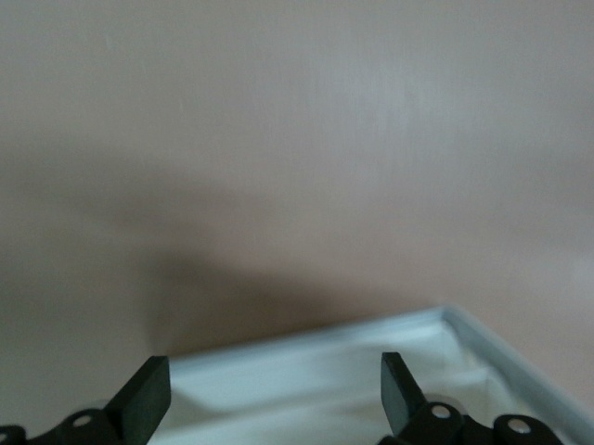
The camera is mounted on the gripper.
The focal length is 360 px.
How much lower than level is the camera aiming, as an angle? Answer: Roughly 75°
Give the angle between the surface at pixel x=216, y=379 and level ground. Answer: Roughly 24°
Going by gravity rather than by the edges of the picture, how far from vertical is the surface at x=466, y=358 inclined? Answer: Roughly 1°
